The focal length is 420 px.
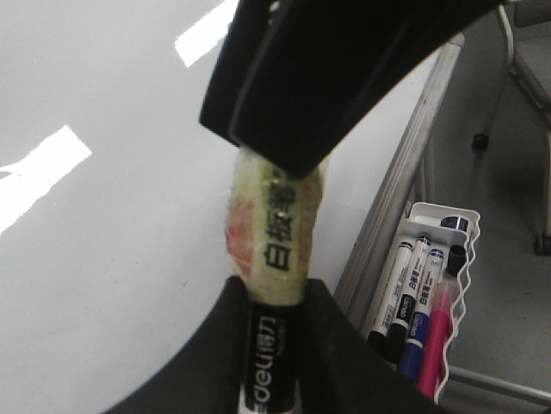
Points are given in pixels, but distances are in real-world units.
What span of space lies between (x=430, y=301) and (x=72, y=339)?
1.106 feet

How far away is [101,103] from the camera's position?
23.4 cm

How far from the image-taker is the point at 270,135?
0.088 metres

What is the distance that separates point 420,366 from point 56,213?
1.040 ft

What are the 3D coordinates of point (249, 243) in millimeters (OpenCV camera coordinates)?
(-6, 12, 99)

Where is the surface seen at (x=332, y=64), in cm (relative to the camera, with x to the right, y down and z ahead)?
(1.1, -2.4, 8.1)

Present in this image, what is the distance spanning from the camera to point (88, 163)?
8.46 inches

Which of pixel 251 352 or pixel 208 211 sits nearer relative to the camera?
pixel 251 352

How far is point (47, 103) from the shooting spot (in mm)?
221

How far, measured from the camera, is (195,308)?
20.5 cm

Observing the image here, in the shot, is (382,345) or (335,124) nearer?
(335,124)

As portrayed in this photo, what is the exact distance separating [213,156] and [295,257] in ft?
0.526

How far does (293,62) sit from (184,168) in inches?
6.47

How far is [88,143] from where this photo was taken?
0.722 ft

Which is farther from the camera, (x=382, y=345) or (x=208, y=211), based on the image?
(x=382, y=345)

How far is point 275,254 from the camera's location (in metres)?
0.096

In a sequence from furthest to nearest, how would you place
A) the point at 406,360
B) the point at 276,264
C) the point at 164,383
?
the point at 406,360 → the point at 276,264 → the point at 164,383

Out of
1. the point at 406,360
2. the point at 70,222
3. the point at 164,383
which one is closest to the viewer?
the point at 164,383

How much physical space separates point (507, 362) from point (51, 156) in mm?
1447

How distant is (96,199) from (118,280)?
1.65 inches

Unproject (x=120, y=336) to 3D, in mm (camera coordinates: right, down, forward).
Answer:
(-67, 64, 186)

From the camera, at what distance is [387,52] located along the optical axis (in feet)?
0.262

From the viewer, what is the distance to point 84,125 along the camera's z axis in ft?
0.734
